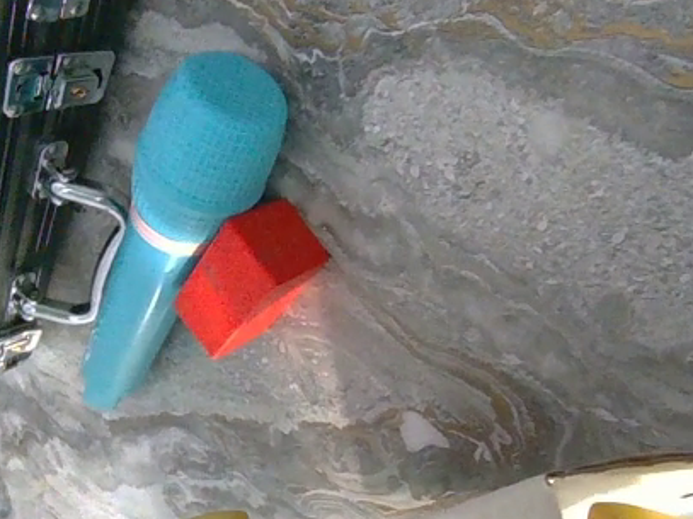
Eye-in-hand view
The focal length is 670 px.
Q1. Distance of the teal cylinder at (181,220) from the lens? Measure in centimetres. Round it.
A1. 24

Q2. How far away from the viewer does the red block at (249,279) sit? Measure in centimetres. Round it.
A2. 24

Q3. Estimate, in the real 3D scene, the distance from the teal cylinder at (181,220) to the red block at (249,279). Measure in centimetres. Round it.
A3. 3

